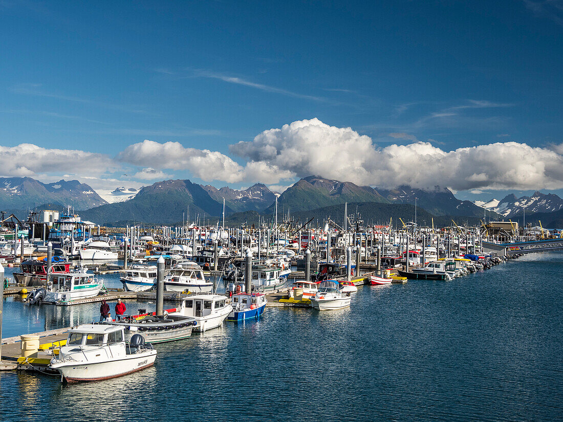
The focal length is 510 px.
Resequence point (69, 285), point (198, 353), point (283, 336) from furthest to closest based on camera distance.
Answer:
point (69, 285)
point (283, 336)
point (198, 353)

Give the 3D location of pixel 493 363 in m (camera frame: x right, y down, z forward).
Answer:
(16.53, 11.88, 39.97)

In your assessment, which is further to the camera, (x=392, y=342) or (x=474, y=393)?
(x=392, y=342)

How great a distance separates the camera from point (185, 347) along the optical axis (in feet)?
136

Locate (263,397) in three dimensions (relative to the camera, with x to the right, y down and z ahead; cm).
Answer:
(-107, 1127, 3095)

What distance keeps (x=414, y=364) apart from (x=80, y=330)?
78.8 feet

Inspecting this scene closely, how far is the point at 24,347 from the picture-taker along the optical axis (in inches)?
1293

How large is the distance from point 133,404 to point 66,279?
37.3 meters

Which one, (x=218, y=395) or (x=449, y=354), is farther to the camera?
(x=449, y=354)

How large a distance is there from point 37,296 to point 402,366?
42.4 m

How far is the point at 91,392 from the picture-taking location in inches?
1178

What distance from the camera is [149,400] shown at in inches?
1164

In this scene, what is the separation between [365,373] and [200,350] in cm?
1306

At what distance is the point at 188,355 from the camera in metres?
38.9

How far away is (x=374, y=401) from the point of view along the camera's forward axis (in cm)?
3084

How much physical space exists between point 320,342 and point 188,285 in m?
29.7

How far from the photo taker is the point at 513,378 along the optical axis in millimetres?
36125

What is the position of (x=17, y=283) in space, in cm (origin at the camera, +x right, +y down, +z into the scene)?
(-3942, 1076, 7650)

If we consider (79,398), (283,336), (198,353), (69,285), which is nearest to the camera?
(79,398)

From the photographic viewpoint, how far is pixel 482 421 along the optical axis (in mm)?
27922

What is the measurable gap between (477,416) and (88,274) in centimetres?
5026

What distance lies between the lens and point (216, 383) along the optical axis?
33219 millimetres

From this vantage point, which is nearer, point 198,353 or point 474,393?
point 474,393
